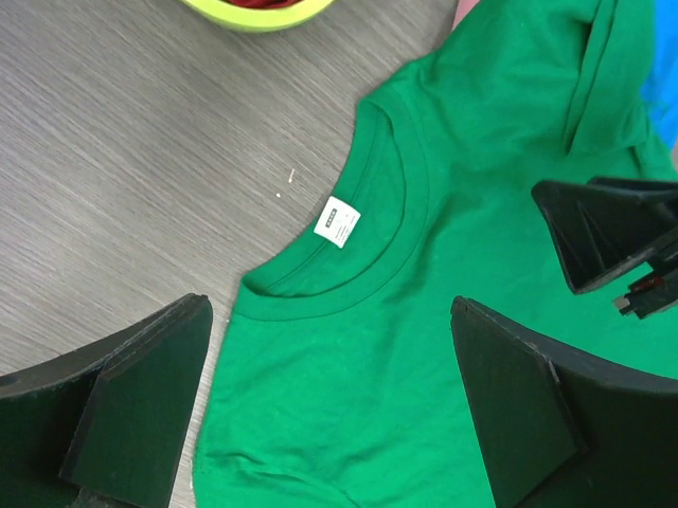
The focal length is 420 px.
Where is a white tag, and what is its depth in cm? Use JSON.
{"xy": [337, 221], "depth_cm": 31.3}
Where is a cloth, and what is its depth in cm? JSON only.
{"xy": [337, 407], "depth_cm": 34.2}
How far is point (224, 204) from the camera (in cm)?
30.2
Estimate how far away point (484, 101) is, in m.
0.293
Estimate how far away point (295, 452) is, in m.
0.338
